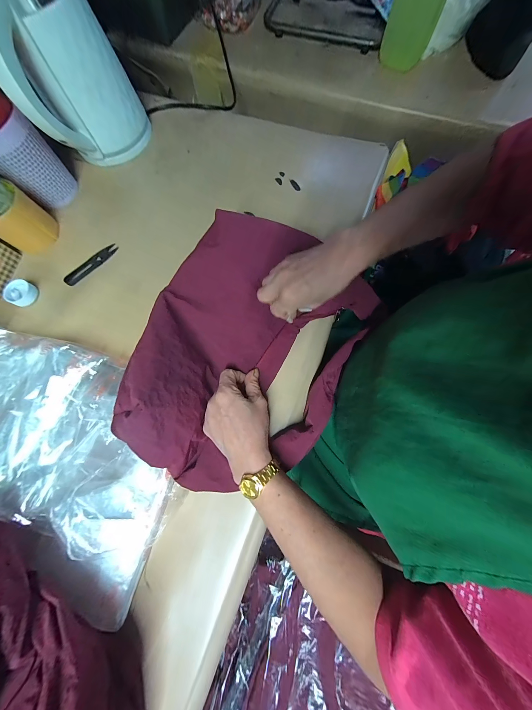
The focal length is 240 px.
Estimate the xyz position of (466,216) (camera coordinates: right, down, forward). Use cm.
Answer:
(22.6, -15.6, 26.6)

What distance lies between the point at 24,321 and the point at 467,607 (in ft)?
2.02

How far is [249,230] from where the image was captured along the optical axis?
321 millimetres

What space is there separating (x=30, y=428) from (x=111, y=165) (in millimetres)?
491

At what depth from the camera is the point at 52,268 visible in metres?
0.42

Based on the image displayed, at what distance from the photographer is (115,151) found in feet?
1.46

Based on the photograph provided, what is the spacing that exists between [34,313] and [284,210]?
0.47 metres

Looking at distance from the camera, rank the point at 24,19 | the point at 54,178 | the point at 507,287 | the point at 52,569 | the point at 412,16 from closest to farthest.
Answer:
1. the point at 507,287
2. the point at 52,569
3. the point at 24,19
4. the point at 54,178
5. the point at 412,16

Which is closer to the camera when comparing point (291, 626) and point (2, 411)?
point (2, 411)

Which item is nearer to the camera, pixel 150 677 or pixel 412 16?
pixel 150 677

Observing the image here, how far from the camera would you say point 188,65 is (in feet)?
1.87

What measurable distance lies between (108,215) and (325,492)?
0.60 metres

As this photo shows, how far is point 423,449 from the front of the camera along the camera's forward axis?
0.18m

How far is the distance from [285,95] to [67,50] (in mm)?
429

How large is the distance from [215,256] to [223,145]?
0.30m

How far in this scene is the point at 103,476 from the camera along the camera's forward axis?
0.998ft

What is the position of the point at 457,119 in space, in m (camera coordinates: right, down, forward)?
(0.404, -0.497, 0.498)

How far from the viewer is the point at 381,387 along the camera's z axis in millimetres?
229

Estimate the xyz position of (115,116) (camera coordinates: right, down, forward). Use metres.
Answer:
(-0.261, -0.414, 0.410)

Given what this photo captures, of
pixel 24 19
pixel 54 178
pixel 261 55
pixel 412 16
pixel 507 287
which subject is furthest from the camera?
pixel 412 16

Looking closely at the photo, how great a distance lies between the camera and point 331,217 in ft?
1.51

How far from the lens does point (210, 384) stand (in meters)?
0.34
